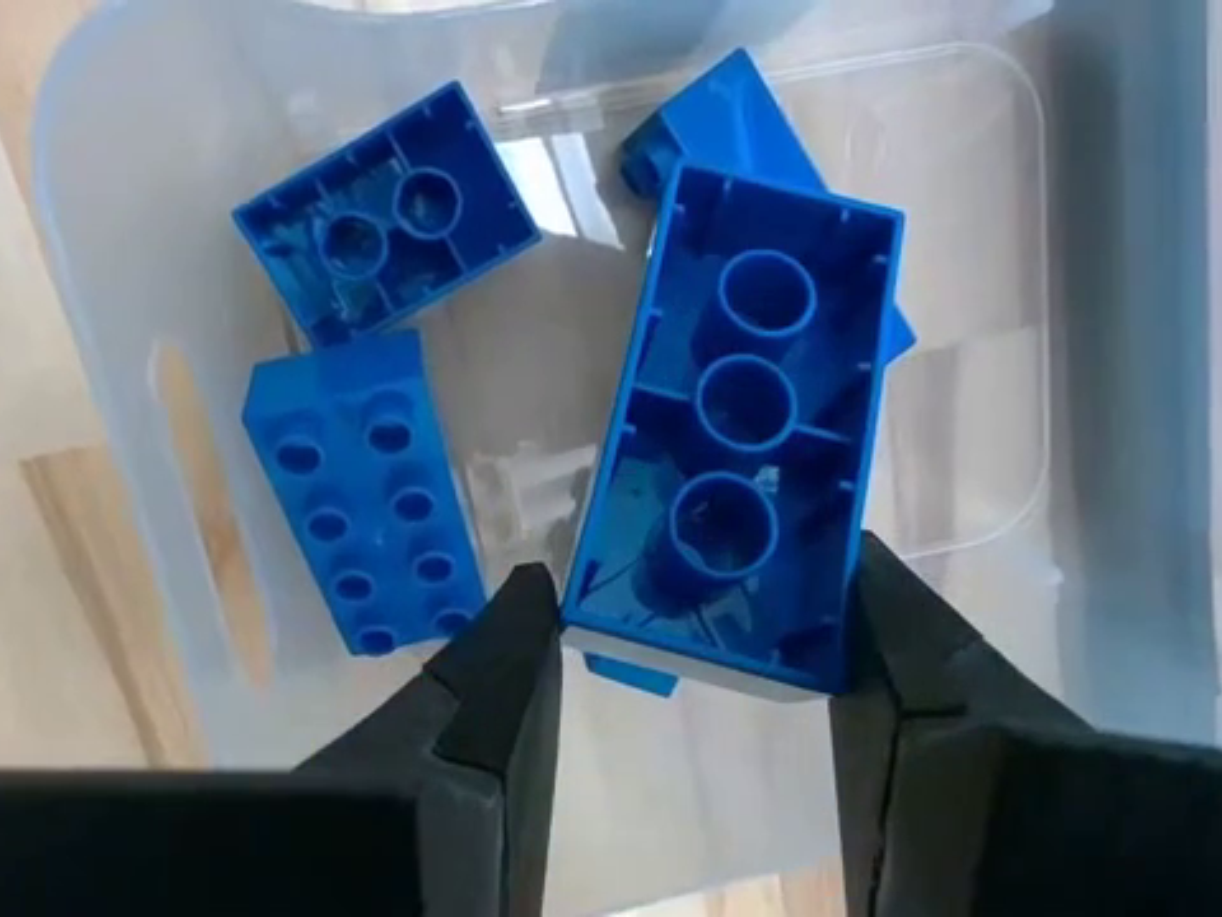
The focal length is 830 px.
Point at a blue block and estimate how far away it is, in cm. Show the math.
Pixel: (385, 227)
Edges: (278, 289), (497, 160)
Span in the image = sqrt((497 - 278)**2 + (289 - 160)**2) = 254 px
Actual span ~ 4.7 cm
Distance = focal length * actual span / span in the image = 830 * 4.7 / 254 = 15.4 cm
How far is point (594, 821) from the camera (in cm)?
21.7
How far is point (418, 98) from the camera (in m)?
0.173
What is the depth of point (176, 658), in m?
0.194
